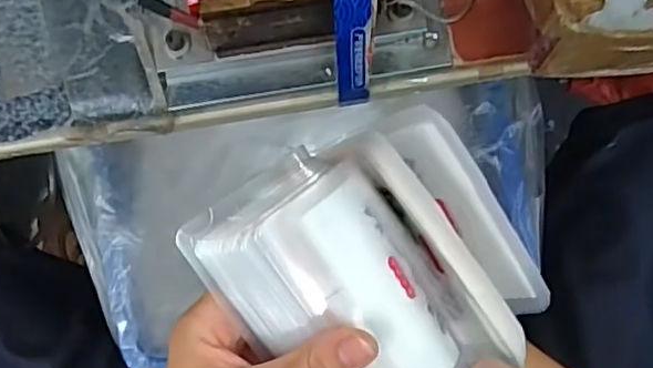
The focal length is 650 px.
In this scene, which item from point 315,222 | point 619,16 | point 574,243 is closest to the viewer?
point 315,222

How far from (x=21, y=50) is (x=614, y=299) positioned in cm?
48.0

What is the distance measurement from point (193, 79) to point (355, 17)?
4.43 inches

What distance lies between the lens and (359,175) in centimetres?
27.2

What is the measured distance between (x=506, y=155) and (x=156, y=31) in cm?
30.9

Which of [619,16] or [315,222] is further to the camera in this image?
[619,16]

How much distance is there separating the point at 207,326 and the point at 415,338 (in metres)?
0.091

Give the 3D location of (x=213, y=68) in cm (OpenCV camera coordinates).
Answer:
(-7.3, -7.2, 42.4)

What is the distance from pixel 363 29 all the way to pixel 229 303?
18.8 cm

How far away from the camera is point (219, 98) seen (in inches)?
17.02

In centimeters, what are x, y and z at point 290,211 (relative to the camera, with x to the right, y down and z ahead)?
(-1.5, 1.2, 26.4)

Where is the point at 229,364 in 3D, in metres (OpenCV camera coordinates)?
(-0.042, 0.078, 0.273)

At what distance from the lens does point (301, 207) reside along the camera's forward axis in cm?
26.5

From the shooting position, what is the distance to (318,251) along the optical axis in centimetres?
26.7

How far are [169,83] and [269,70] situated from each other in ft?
0.211

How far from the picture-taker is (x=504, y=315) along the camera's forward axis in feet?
0.890

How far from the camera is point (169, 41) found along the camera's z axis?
41.1 centimetres

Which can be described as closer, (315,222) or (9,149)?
(315,222)

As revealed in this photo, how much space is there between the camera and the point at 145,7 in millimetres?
411

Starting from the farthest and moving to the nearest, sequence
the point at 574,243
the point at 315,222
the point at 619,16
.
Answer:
the point at 574,243
the point at 619,16
the point at 315,222

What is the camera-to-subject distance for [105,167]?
55.3cm

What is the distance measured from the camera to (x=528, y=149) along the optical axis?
57.1cm

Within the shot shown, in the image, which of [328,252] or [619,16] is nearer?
[328,252]
